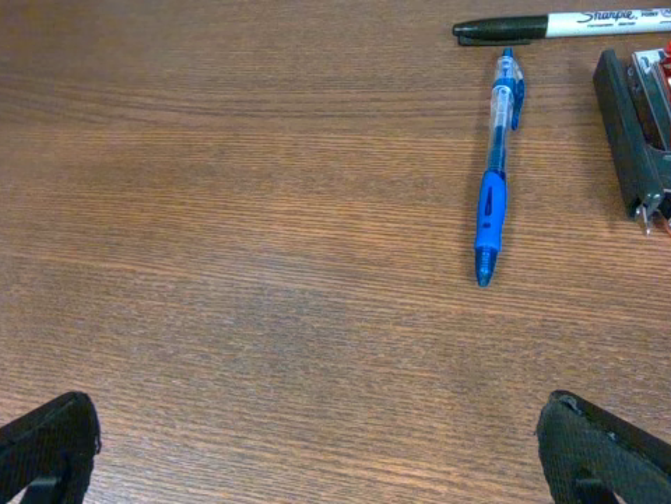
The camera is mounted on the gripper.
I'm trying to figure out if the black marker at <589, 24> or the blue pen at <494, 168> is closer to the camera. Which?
the blue pen

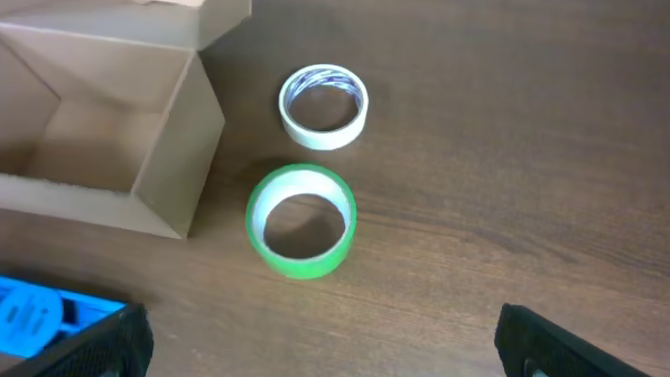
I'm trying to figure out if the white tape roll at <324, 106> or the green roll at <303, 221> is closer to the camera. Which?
the green roll

